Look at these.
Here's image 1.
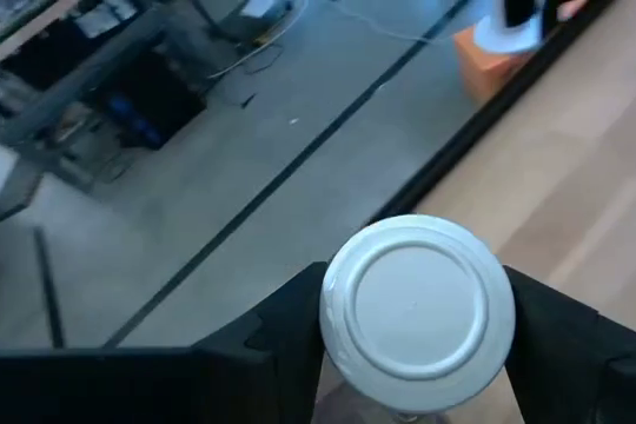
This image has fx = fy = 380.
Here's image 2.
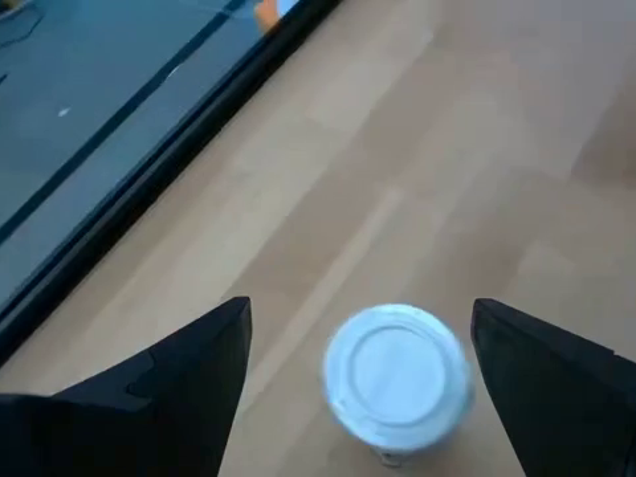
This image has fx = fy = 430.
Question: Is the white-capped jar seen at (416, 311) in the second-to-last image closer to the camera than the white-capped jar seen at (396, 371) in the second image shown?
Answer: yes

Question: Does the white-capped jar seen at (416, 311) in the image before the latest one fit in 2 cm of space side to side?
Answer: no

